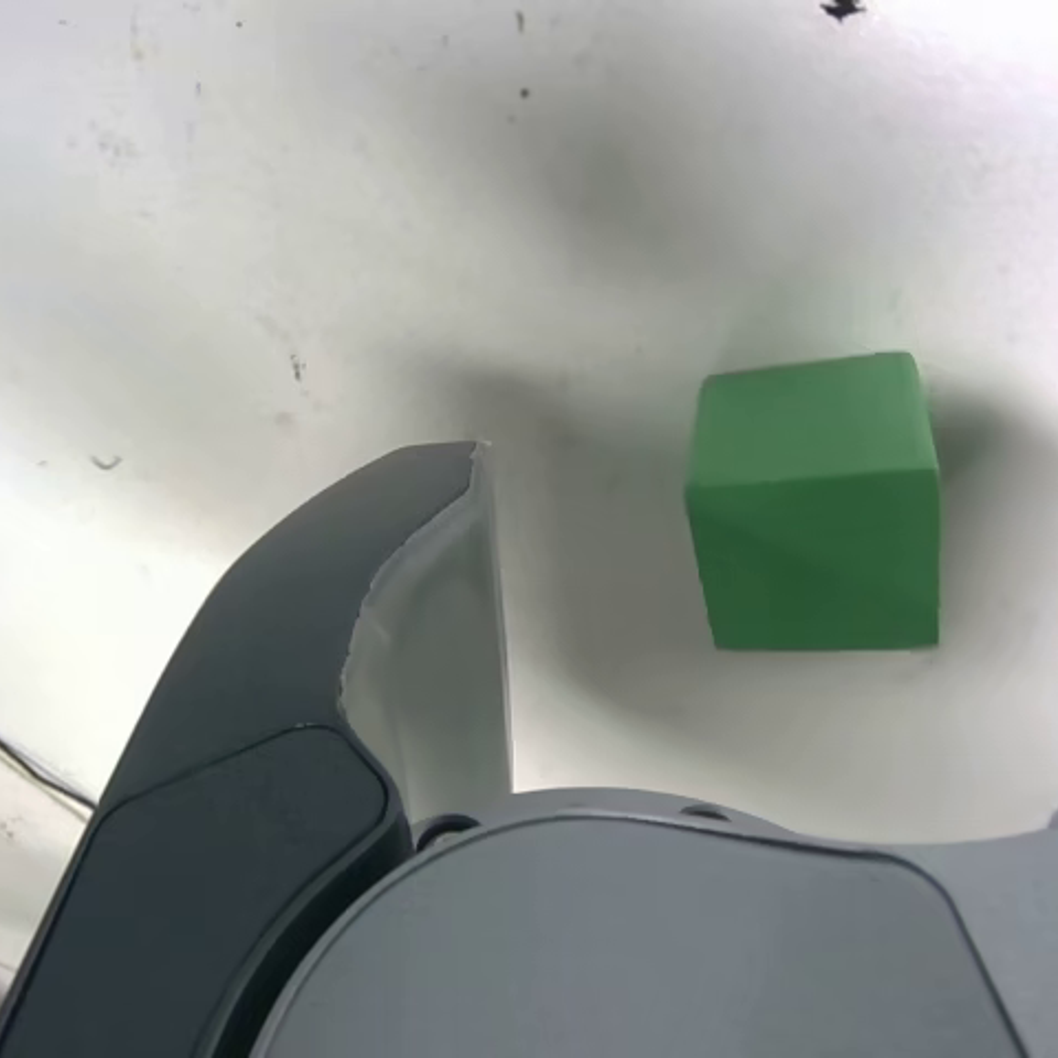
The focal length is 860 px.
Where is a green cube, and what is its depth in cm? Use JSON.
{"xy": [816, 501], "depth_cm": 14.0}
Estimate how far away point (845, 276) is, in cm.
15.5
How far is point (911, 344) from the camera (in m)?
0.160
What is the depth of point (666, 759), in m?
0.255
